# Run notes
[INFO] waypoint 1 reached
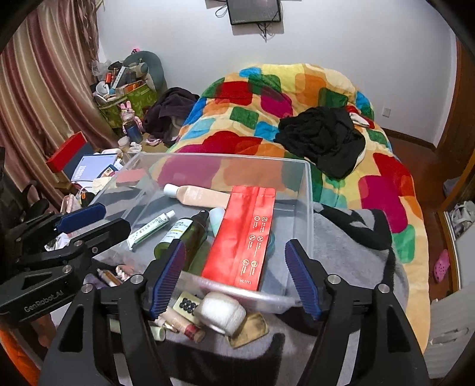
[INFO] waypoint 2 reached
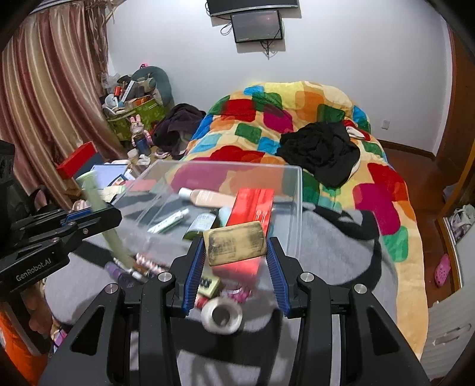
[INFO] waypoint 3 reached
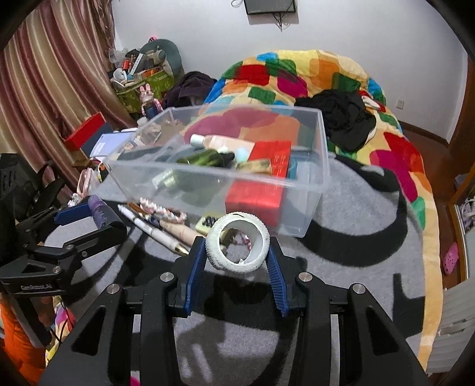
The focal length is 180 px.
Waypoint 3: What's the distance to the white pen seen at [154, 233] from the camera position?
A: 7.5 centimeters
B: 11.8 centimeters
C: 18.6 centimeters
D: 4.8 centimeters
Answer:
C
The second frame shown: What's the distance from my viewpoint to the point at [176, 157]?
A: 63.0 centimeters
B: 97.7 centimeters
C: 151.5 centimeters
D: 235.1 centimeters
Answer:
B
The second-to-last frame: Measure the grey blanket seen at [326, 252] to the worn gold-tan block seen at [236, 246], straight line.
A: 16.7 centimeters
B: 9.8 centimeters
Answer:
A
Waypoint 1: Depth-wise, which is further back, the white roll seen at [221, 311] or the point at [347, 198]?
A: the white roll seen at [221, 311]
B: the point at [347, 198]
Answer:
B
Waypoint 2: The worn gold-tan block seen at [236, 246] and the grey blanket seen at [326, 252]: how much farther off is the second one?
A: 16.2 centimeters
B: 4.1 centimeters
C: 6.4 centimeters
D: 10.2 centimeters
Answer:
D
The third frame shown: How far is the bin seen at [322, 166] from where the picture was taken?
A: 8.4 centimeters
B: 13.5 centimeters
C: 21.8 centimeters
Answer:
B
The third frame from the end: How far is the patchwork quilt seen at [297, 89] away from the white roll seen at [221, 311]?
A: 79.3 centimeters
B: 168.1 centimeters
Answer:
A
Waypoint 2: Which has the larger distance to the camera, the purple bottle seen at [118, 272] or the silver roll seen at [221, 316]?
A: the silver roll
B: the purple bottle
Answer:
B
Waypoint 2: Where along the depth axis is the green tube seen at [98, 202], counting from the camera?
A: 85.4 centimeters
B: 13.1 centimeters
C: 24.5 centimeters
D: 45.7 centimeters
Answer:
B
